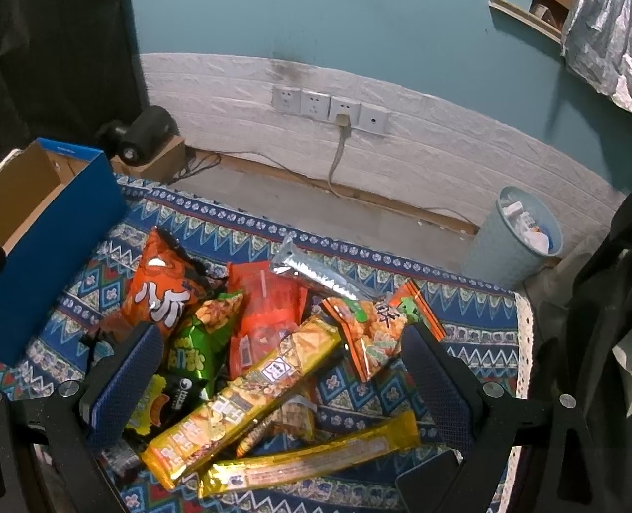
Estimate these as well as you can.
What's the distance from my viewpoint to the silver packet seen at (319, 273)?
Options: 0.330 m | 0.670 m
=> 0.330 m
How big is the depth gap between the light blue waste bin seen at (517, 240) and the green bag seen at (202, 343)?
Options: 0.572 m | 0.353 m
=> 0.353 m
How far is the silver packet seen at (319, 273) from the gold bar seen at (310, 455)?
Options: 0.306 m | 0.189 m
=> 0.189 m
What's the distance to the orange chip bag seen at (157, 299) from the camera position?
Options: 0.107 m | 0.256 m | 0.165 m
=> 0.256 m
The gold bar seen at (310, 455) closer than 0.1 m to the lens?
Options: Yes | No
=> No
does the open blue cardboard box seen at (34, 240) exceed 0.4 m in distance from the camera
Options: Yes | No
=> No
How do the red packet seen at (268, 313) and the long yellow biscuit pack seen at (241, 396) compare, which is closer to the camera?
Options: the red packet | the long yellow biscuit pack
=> the long yellow biscuit pack
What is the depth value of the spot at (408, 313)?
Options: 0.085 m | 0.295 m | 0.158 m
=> 0.295 m
